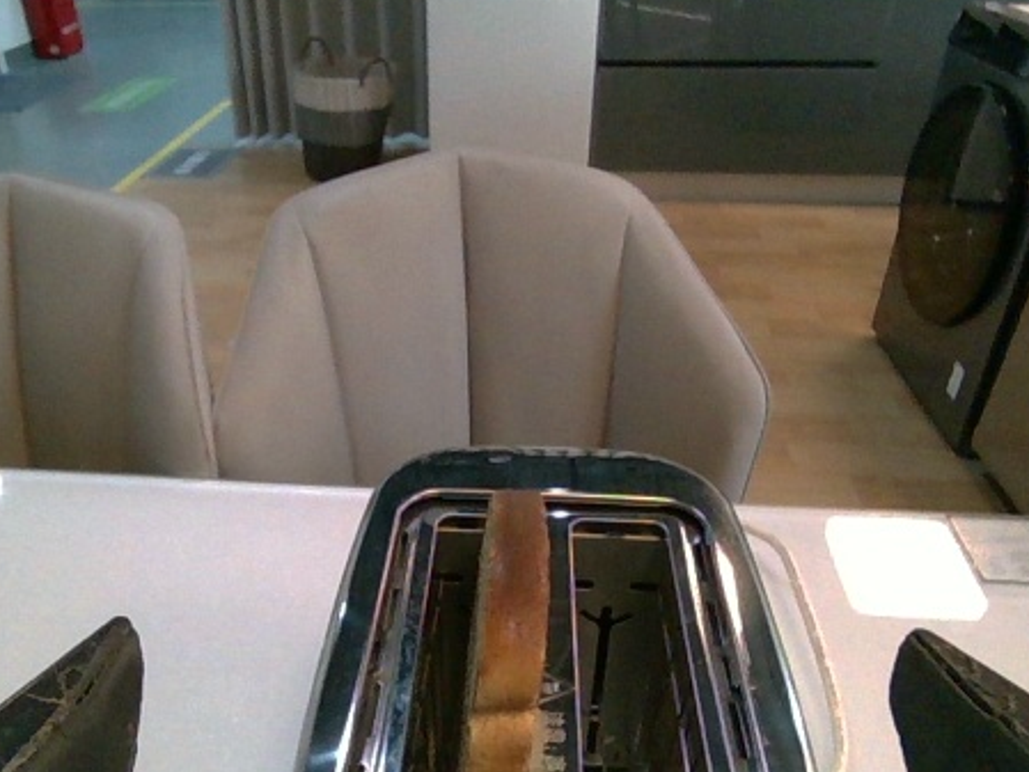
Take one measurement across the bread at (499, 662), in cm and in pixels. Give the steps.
Physical size ≈ 2.1 cm
Endpoints: (472, 660), (543, 667)
Size in pixels = √((543 − 472)² + (667 − 660)²) = 71 px
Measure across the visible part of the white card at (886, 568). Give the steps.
Physical size ≈ 9.4 cm
Endpoints: (835, 568), (970, 568)
Size in pixels = 970 − 835 = 135 px
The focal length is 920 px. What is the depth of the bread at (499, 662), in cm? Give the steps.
Distance from the camera = focal length × physical size ÷ size in pixels = 920 × 2.1 ÷ 71 = 27.2 cm
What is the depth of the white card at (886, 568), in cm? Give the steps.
Distance from the camera = focal length × physical size ÷ size in pixels = 920 × 9.4 ÷ 135 = 64.1 cm
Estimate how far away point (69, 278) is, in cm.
82.5
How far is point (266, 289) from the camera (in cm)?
81.4
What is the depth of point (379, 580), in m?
0.341
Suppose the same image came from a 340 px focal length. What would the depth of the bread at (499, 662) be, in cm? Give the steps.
Distance from the camera = focal length × physical size ÷ size in pixels = 340 × 2.1 ÷ 71 = 10.1 cm
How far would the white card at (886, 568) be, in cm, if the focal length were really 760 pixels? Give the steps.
Distance from the camera = focal length × physical size ÷ size in pixels = 760 × 9.4 ÷ 135 = 52.9 cm
